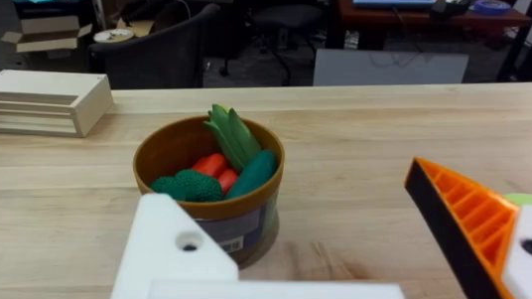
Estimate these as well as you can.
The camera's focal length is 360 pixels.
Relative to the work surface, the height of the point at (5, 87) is 4.9 cm.
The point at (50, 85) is 4.8 cm above the work surface.
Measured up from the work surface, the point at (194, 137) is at 7.7 cm.
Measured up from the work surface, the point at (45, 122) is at 1.8 cm.
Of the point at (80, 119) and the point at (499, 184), the point at (80, 119) is higher.
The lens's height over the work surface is 29.6 cm.
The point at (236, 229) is 6.3 cm above the work surface.
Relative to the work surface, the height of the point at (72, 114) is 3.8 cm.
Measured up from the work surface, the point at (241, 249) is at 3.2 cm.
